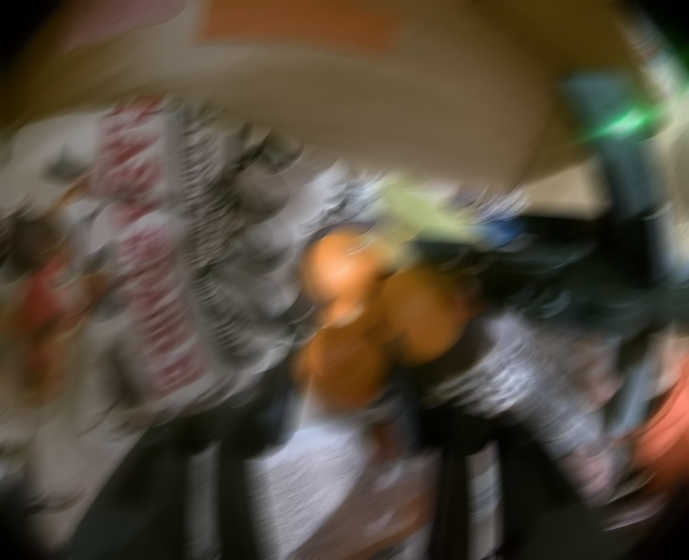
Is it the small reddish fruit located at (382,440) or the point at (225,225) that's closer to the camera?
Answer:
the small reddish fruit located at (382,440)
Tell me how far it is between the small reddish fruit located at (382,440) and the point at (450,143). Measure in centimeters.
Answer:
approximately 37.1 cm
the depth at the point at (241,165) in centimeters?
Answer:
approximately 18.3 cm
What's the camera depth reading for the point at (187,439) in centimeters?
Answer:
approximately 6.0 cm
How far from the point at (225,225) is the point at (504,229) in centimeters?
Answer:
approximately 21.3 cm
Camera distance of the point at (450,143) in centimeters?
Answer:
approximately 32.5 cm
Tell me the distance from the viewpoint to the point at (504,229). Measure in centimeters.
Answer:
approximately 15.4 cm
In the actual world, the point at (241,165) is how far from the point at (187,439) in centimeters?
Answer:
approximately 18.8 cm
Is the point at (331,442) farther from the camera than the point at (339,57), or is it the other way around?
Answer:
the point at (339,57)
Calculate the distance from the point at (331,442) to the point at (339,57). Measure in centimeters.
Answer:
approximately 34.3 cm
